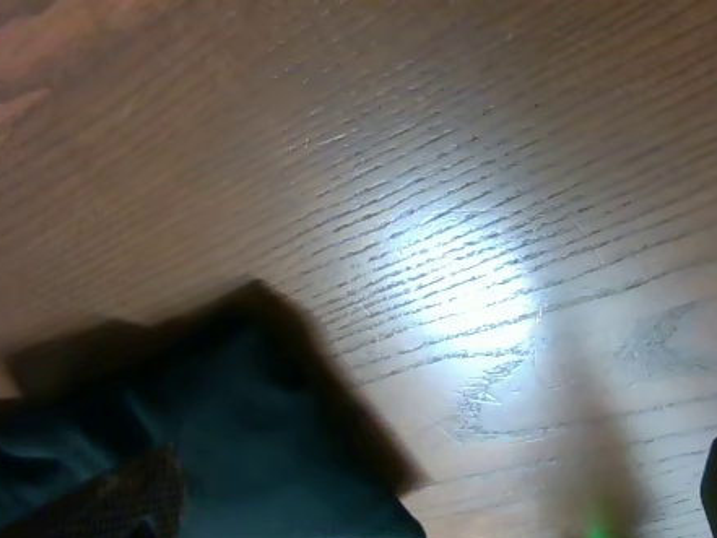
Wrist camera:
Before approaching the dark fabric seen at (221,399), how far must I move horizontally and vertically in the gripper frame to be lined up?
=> Go 9.3cm left and 6.4cm down.
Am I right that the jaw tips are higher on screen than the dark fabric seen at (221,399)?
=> No.
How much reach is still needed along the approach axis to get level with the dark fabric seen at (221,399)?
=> Approximately 11.2cm.
